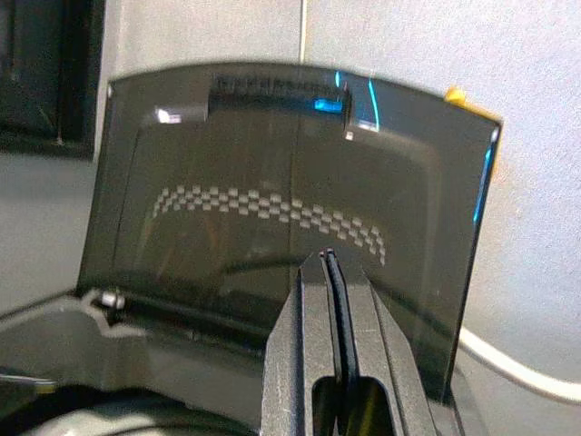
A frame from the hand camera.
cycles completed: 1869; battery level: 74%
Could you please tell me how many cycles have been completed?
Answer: 1869 cycles have been completed.
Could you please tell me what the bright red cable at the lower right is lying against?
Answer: The cable is actually white, against a pale surface.
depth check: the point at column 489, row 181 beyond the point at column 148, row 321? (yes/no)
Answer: No
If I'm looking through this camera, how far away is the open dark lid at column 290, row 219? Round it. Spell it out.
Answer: Thirty-eight centimetres
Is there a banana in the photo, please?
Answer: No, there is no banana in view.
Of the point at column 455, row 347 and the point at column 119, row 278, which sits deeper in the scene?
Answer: The point at column 119, row 278
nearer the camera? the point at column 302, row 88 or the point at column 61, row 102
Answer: The point at column 302, row 88
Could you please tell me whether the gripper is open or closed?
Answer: The gripper appears to be closed, with its fingertips together.
